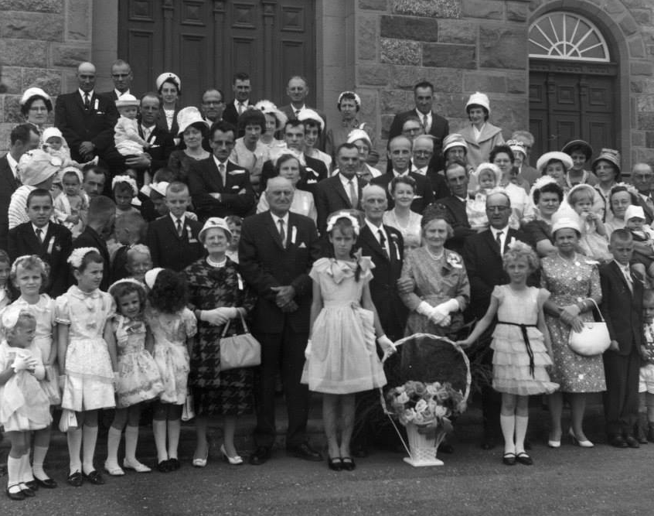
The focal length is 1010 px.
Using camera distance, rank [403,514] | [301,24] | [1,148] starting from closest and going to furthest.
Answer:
1. [403,514]
2. [1,148]
3. [301,24]

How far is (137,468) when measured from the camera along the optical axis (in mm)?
6666

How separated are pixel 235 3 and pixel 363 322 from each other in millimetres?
6477

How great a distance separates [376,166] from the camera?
11175mm

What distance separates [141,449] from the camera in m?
7.13

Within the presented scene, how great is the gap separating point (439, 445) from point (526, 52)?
6.60m

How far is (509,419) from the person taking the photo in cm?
727

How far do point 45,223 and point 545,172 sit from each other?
4713 mm

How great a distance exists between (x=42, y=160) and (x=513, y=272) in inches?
143

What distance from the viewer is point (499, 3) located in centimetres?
1225

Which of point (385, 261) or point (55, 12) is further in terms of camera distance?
point (55, 12)

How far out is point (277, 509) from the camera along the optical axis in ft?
19.1

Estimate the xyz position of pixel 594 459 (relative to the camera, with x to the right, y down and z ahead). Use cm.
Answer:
(195, 146, 734)

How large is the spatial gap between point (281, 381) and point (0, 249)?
2332 mm

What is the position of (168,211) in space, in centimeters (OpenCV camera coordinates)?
(-129, -38, 821)

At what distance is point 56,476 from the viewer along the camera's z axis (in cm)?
654

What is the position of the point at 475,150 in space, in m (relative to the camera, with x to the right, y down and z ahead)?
(1.50, -1.08, 10.15)

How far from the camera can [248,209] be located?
8.41 metres

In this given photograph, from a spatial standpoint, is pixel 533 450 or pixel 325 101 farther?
pixel 325 101

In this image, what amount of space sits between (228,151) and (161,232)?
3.88 feet

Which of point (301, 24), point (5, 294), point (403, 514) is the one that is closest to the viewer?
point (403, 514)

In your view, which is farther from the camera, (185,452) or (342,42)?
(342,42)

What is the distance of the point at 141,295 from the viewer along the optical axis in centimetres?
684
